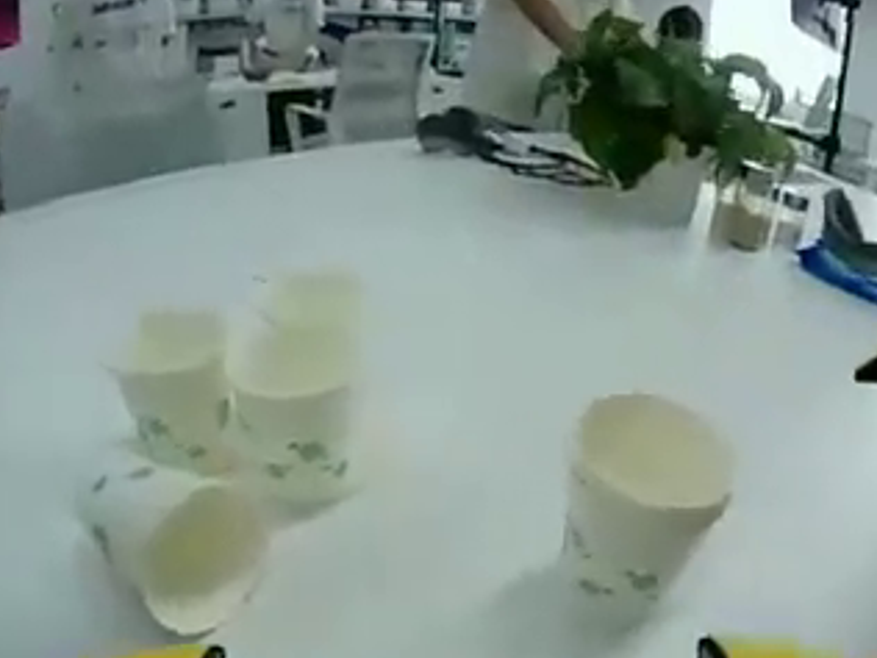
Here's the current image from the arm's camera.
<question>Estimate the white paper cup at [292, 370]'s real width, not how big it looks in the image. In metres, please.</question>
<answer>The real width of the white paper cup at [292, 370] is roughly 0.061 metres.</answer>
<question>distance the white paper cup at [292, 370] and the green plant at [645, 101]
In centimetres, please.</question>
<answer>Between the white paper cup at [292, 370] and the green plant at [645, 101], the distance is 62.4 centimetres.</answer>
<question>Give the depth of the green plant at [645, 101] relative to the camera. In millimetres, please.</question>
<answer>From the viewpoint of this photo, the green plant at [645, 101] is 683 millimetres away.</answer>
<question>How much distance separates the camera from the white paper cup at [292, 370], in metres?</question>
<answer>The z-distance from the camera to the white paper cup at [292, 370] is 0.286 metres.</answer>
